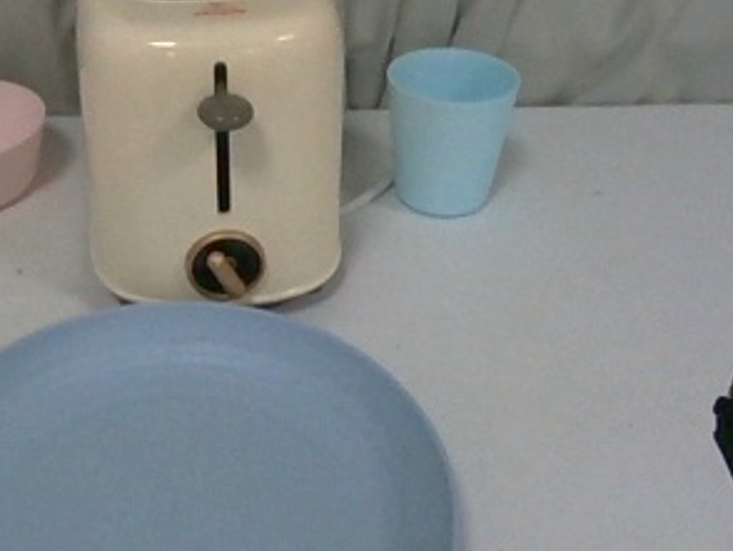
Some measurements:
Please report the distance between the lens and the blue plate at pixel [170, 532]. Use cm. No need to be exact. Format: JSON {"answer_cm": 41}
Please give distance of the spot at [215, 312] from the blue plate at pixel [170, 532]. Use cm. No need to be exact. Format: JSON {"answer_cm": 12}
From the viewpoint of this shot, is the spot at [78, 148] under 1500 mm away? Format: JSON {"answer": true}
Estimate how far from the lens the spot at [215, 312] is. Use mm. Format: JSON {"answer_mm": 491}
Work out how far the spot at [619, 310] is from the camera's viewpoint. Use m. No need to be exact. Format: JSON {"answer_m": 0.56}
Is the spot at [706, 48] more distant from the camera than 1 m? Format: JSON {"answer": false}
